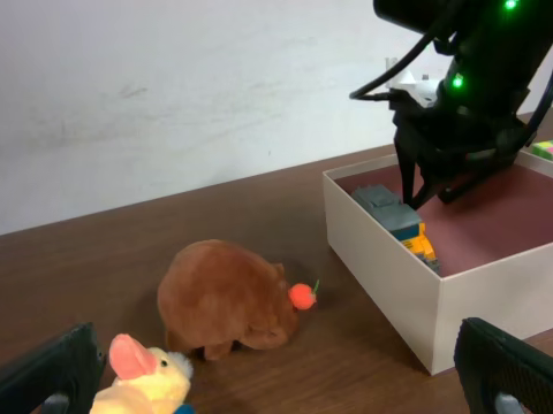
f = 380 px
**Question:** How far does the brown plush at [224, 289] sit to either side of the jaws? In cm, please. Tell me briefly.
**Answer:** Approximately 4.4 centimetres to the left.

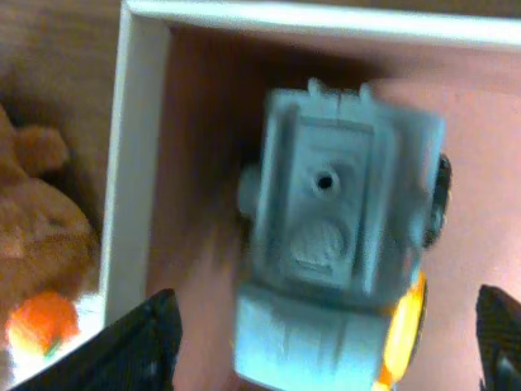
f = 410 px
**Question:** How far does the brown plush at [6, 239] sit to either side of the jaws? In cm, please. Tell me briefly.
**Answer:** Approximately 11.4 centimetres to the left.

